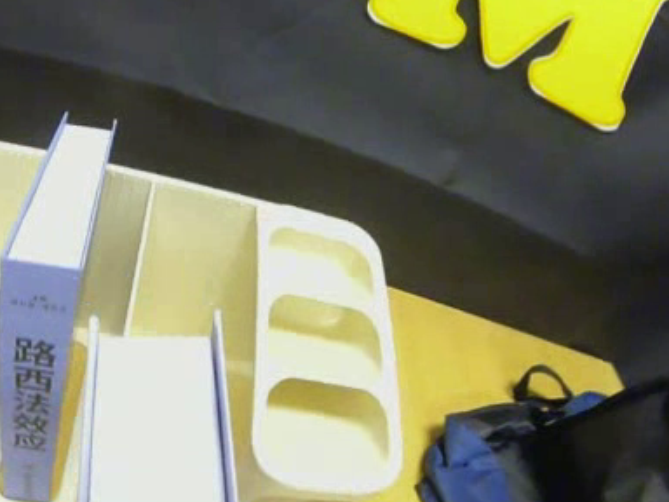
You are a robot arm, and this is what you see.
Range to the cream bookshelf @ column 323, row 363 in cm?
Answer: Approximately 35.6 centimetres.
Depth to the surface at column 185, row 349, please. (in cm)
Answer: About 14.2 centimetres from the camera.
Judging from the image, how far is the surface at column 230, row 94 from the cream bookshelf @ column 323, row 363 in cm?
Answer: I'd say 39.5 centimetres.
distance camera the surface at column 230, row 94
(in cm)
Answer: About 60.6 centimetres from the camera.
